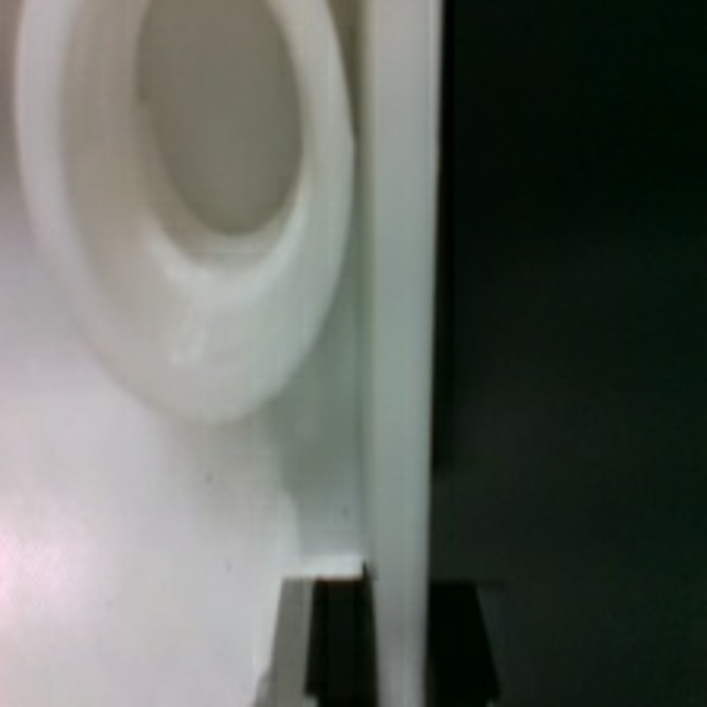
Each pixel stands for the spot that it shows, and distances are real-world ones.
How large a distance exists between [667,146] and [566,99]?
1.9cm

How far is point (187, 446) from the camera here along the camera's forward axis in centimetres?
8.9

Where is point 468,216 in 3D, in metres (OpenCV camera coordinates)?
(0.018, -0.012, 0.081)

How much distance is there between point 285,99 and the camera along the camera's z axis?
78 millimetres

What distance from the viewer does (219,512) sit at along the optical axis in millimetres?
93

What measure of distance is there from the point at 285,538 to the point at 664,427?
75 mm

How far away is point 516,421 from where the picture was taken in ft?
0.256

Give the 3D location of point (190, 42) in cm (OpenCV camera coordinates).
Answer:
(-2.5, -2.6, 7.5)

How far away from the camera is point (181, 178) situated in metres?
0.079

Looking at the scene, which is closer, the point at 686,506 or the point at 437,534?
the point at 437,534

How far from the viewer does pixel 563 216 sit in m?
0.087

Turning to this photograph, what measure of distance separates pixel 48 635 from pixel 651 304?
11.9 cm

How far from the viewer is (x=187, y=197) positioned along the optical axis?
0.263 feet

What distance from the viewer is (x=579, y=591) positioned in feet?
0.282

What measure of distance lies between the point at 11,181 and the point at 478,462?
7.7 centimetres

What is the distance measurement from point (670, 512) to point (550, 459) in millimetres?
40

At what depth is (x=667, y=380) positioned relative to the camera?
0.096 m

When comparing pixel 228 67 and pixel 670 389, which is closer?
pixel 228 67

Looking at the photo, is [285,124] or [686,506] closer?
[285,124]

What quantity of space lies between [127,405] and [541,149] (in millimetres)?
75

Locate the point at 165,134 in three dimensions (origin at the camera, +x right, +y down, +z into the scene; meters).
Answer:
(-0.030, -0.019, 0.078)
